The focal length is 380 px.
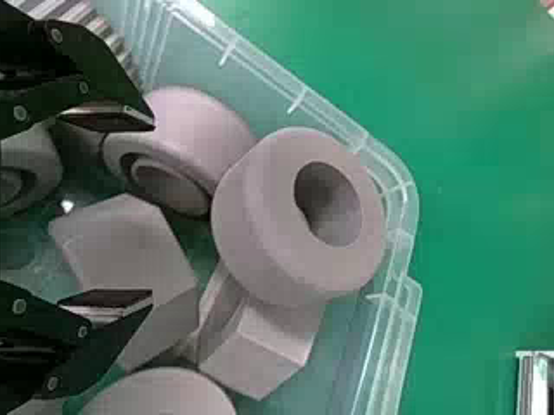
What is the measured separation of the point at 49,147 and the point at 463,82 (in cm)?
58.0

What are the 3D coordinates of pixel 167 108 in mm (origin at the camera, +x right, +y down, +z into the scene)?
(-64, -59, 228)

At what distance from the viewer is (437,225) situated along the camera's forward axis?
44.5cm

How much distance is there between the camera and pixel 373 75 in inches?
19.24

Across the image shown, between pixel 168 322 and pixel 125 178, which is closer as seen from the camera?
pixel 168 322

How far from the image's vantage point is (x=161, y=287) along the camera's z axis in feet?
0.678

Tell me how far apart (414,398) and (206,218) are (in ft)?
0.883

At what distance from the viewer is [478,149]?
533mm

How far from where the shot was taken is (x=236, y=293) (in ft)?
0.852

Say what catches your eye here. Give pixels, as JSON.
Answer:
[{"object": "thick ring", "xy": [300, 217]}]

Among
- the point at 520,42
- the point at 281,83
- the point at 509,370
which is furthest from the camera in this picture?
the point at 520,42

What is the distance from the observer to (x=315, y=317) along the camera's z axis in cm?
23.6

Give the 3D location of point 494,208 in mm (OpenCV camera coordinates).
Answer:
(309, 1, 503)

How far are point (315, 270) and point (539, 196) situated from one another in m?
0.557

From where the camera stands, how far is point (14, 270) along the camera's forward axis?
25.5 cm

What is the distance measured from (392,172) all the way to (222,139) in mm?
108

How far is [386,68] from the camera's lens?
0.505m
